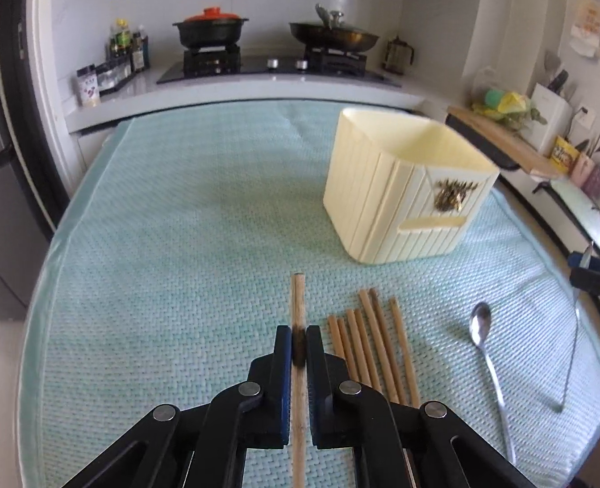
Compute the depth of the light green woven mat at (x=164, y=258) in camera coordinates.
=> Roughly 26.5 cm.
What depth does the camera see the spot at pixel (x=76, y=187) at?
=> Approximately 55.8 cm.
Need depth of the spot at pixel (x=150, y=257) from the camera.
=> The spot at pixel (x=150, y=257) sits about 26.4 cm away.
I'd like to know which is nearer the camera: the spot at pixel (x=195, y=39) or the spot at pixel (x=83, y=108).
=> The spot at pixel (x=83, y=108) is nearer.
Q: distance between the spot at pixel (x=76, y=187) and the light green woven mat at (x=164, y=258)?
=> I get 57.8 cm.
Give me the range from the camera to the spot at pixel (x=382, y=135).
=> Depth: 30.5 cm.
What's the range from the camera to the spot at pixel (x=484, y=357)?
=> Roughly 21.8 cm from the viewpoint.
